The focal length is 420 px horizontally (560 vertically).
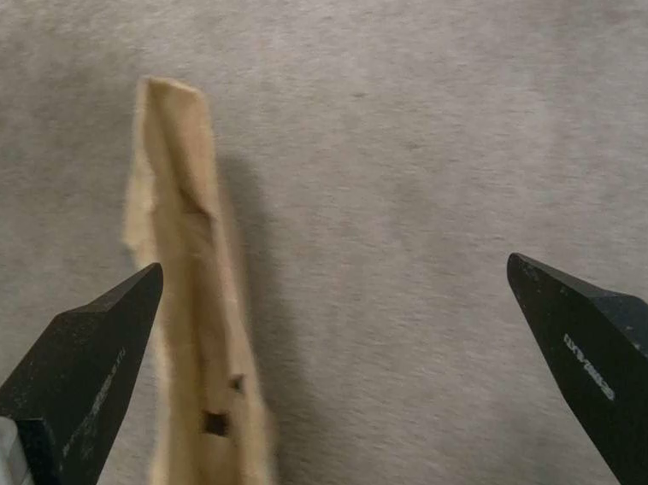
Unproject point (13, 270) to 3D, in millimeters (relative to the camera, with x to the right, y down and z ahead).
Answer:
(-195, 13, 248)

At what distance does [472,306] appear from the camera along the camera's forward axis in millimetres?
252

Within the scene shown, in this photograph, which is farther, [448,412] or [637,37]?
[637,37]

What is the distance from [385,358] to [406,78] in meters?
0.170

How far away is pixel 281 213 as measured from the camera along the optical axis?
0.891 ft

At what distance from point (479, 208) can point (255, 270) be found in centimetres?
15.0

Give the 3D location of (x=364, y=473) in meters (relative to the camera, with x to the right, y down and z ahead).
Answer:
(0.021, 0.090, 0.212)

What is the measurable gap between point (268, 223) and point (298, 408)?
0.301ft

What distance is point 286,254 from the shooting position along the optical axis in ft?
0.854

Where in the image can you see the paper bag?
(194, 316)

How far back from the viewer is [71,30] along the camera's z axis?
1.072 feet

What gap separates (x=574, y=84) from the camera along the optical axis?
0.329m

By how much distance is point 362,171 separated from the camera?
0.288 metres

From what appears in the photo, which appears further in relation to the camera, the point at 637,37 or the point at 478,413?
the point at 637,37

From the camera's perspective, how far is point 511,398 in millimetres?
231

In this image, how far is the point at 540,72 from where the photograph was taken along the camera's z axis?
333 mm

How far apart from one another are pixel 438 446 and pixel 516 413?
0.047 meters
